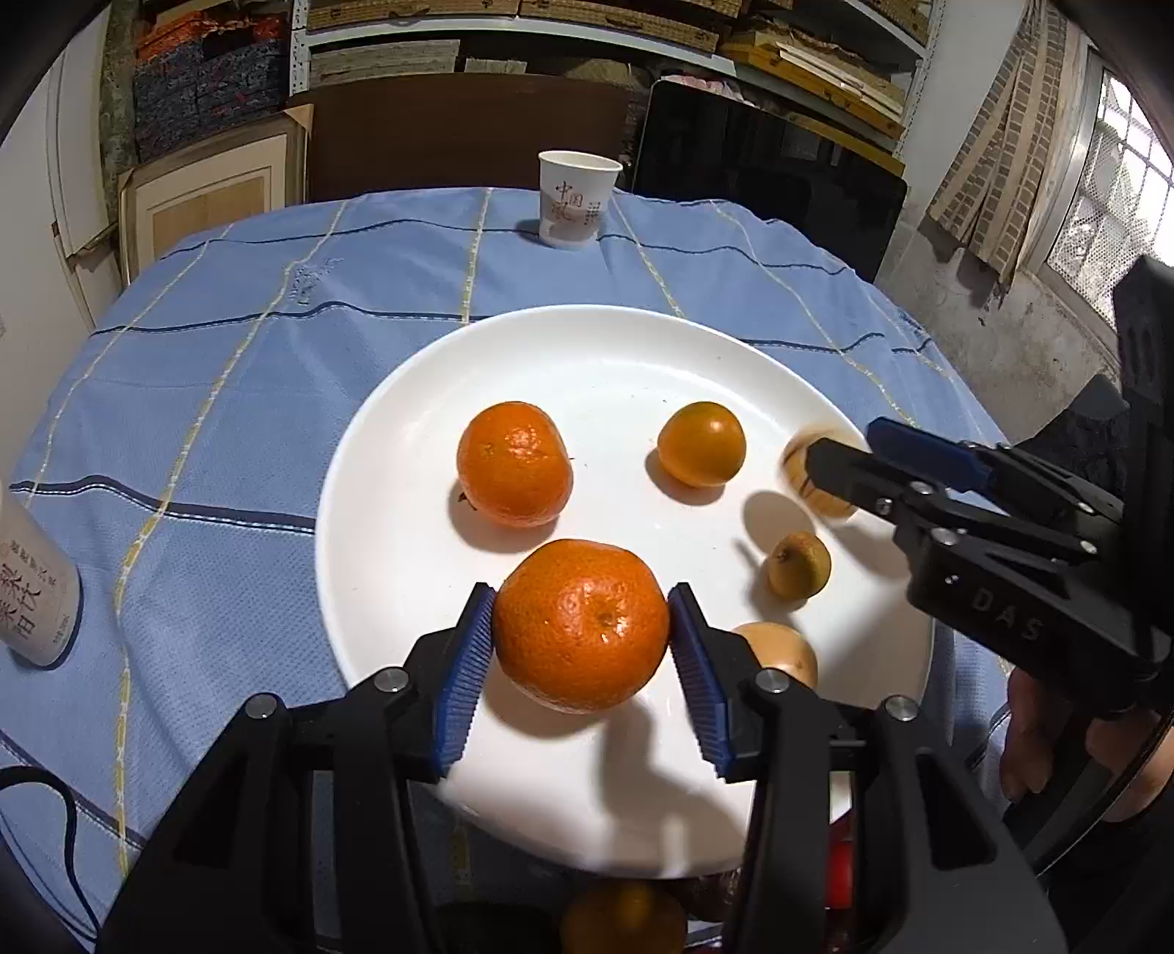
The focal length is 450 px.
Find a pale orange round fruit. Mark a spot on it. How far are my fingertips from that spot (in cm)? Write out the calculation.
Where the fingertips would meet: pixel (579, 601), depth ≈ 13.1 cm
Pale orange round fruit: pixel (580, 614), depth ≈ 9.9 cm
Ahead = object depth - fingertip depth = 9.9 - 13.1 = -3.2 cm
Right of the fingertips ≈ 0.0 cm
Down from the fingertips ≈ -0.5 cm
Straight-line distance = √(ahead² + right² + down²) = √((-3.2)² + 0.0² + (-0.5)²) = 3.2 cm
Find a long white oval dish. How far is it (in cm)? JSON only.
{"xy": [613, 793], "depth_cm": 11.6}
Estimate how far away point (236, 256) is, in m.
0.298
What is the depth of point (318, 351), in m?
0.228
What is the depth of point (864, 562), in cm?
18.4
